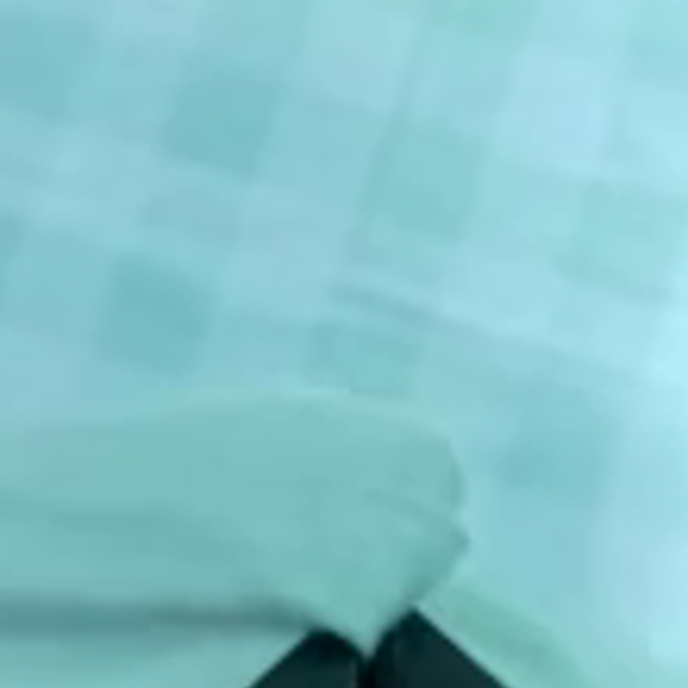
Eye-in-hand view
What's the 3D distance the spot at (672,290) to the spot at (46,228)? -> 227 mm
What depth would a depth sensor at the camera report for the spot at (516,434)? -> 499 mm
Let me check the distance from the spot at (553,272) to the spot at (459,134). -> 62 mm
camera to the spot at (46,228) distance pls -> 523 mm
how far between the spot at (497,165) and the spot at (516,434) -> 100 mm
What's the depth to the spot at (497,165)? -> 523 mm
